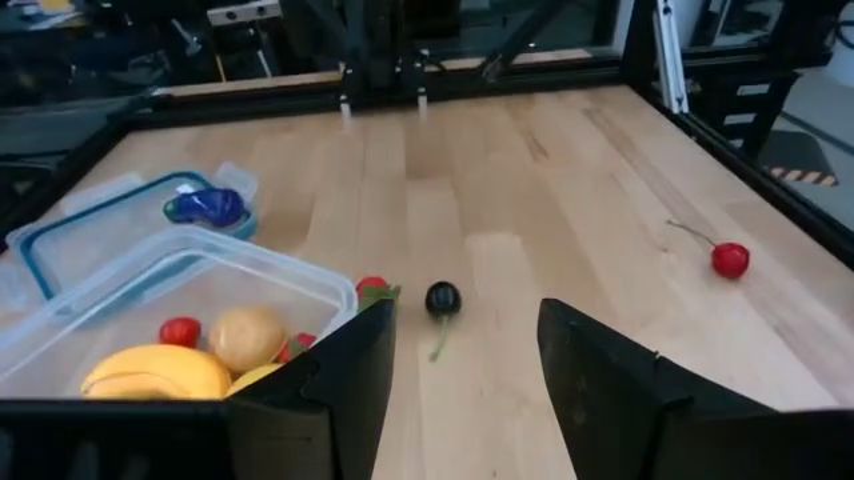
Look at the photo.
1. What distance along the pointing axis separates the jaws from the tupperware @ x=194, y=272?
8.8 inches in the pointing direction.
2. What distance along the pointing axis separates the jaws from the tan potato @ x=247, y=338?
5.1 inches in the pointing direction.
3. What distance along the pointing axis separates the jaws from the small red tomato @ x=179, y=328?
6.1 inches in the pointing direction.
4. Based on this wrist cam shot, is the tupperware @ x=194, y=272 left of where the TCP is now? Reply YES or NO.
YES
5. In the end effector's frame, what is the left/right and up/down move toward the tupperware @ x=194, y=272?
Shift 8.0 inches left and 3.4 inches down.
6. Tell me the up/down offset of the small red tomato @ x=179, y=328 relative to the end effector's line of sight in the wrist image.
Should be 3.8 inches down.
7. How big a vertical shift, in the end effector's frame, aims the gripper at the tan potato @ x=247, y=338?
Around 3.4 inches down, I think.
